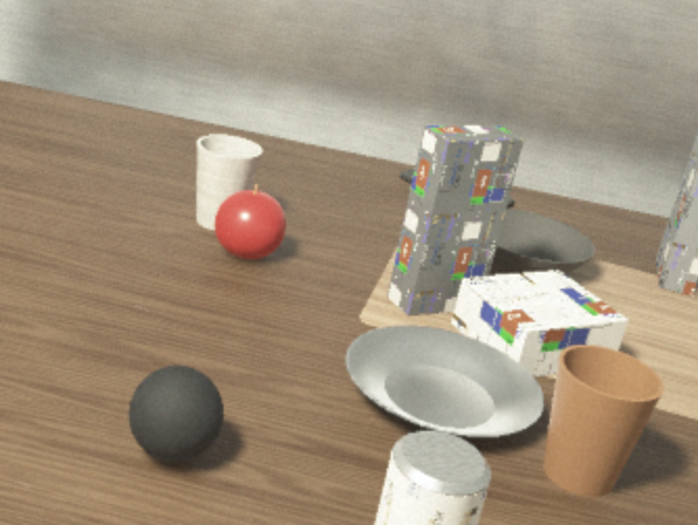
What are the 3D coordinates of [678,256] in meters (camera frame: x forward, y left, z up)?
(1.147, -0.357, 0.009)

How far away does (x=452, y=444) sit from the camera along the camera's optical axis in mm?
568

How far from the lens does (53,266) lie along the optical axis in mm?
944

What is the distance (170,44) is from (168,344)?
2.573 feet

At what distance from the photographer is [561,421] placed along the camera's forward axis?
2.527ft

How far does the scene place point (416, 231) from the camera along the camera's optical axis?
965 millimetres

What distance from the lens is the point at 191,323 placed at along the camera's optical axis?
900 mm

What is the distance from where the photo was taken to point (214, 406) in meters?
0.700

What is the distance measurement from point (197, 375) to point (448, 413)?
0.233 meters

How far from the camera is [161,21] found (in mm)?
1511

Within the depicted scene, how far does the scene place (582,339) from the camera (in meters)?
0.937

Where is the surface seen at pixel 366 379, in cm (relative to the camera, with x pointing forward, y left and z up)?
(84.5, -1.3, -9.5)
